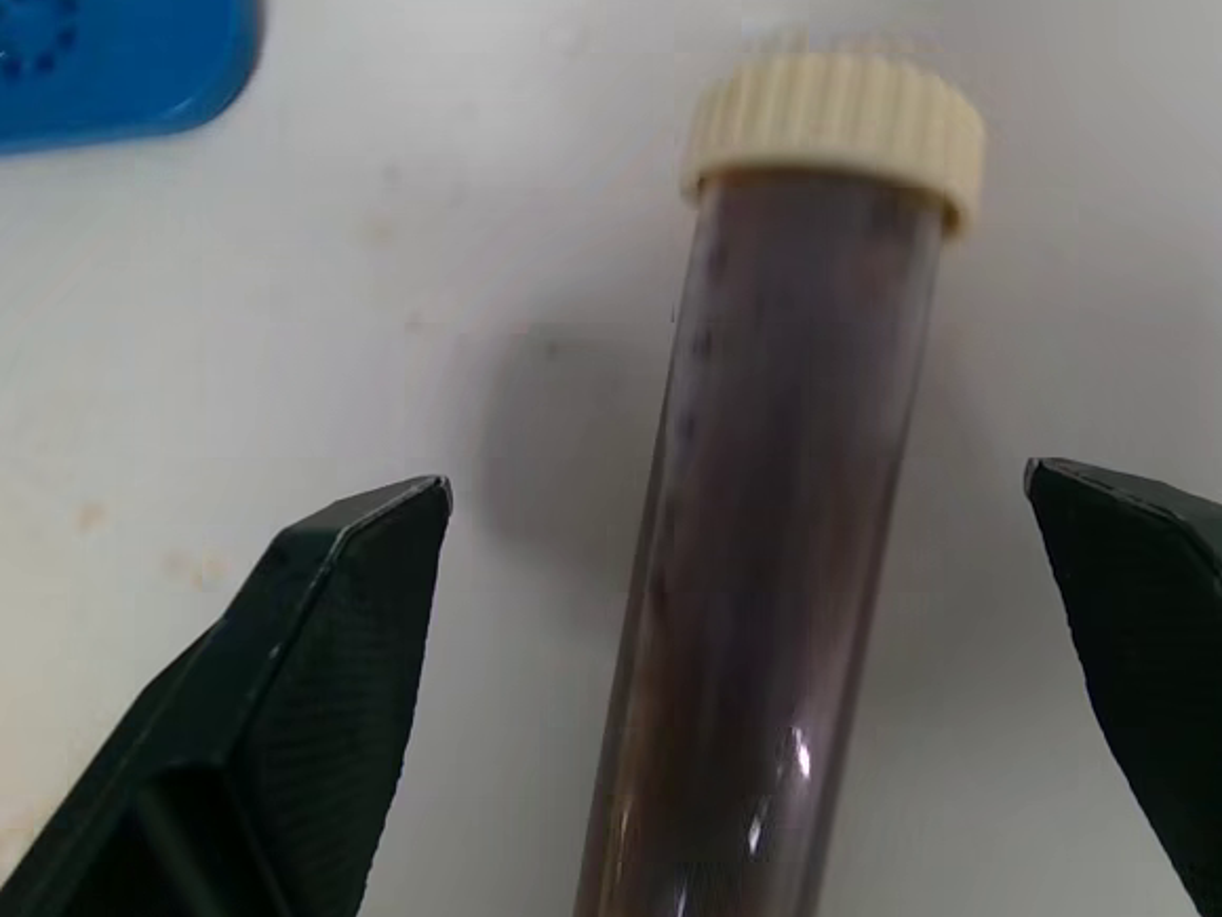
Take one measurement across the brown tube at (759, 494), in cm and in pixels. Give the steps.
True size: about 2.8 cm
Endpoints: (649, 478), (889, 513)
Apparent size = sqrt((889 - 649)^2 + (513 - 478)^2) = 243 px
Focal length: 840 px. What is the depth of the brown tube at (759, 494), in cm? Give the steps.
Depth = focal length * true size / apparent size = 840 * 2.8 / 243 = 9.7 cm
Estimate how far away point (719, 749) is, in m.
0.092
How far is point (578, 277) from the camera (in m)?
0.124
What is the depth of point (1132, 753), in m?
0.078
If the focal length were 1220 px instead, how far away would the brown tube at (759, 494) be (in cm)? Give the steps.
Depth = focal length * true size / apparent size = 1220 * 2.8 / 243 = 14.1 cm
